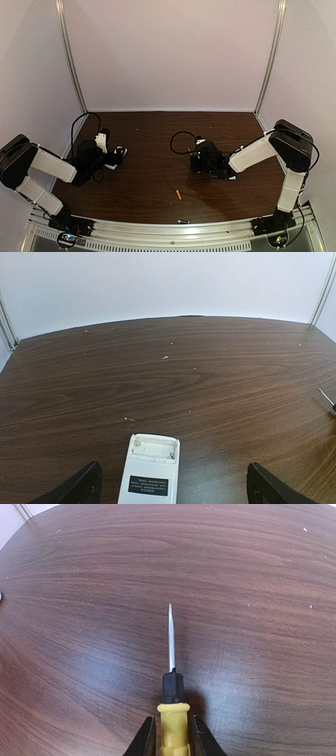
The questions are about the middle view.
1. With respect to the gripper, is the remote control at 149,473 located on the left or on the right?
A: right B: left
B
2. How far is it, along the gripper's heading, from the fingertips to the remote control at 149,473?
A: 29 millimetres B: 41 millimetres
B
